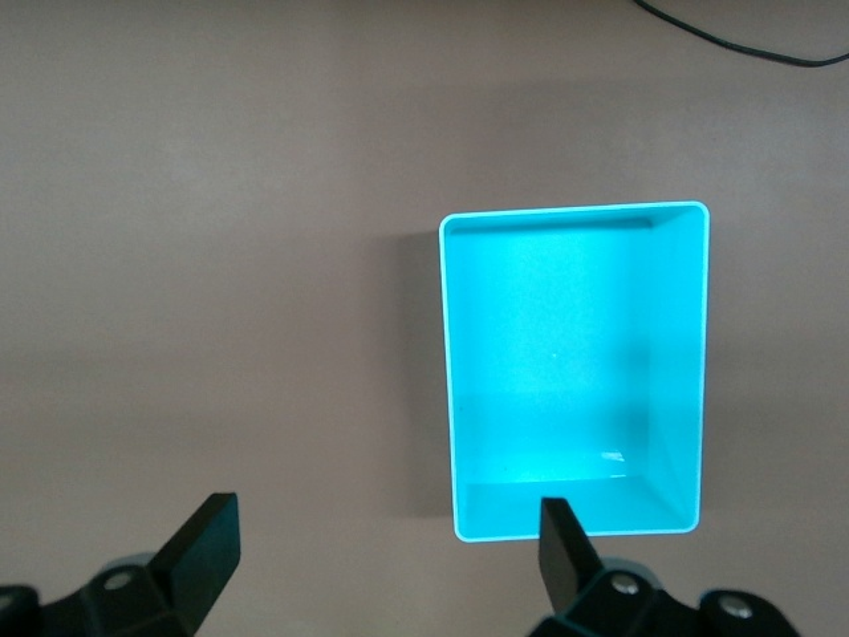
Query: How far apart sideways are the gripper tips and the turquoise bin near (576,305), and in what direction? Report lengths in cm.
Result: Right by 18.0 cm.
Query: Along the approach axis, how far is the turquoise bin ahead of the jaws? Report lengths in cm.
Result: Approx. 41.1 cm.
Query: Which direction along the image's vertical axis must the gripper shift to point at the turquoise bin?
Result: Up.
